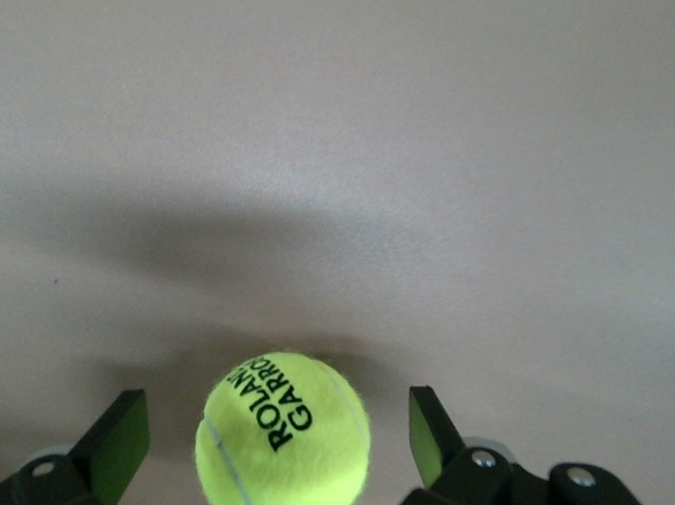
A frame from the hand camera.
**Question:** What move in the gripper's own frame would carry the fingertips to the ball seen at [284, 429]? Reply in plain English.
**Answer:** To touch the ball seen at [284, 429], the robot must shift its gripper 0.3 centimeters right, 0.2 centimeters down and 1.6 centimeters back.

